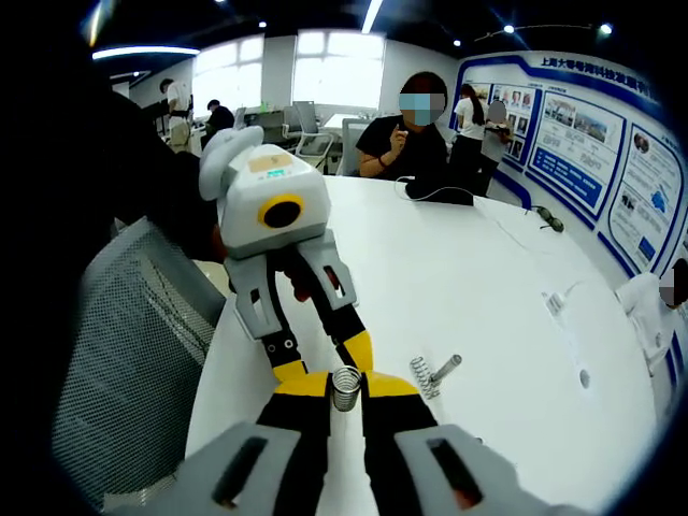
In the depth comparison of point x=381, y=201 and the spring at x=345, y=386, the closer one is the spring at x=345, y=386.
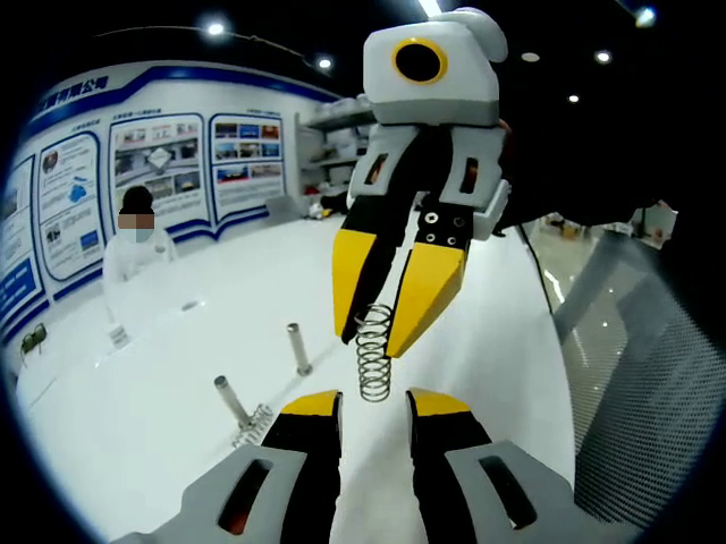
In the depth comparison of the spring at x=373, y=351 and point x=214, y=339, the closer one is the spring at x=373, y=351.
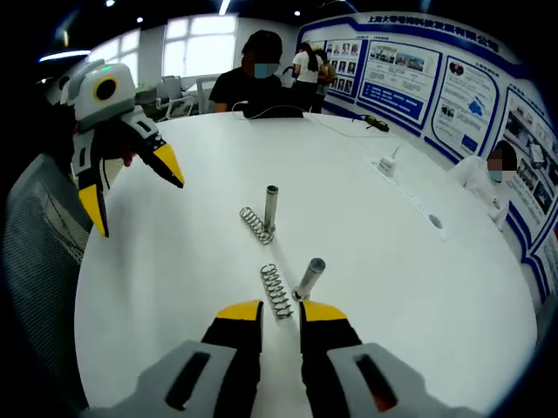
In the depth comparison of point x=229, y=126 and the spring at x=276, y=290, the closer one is the spring at x=276, y=290.
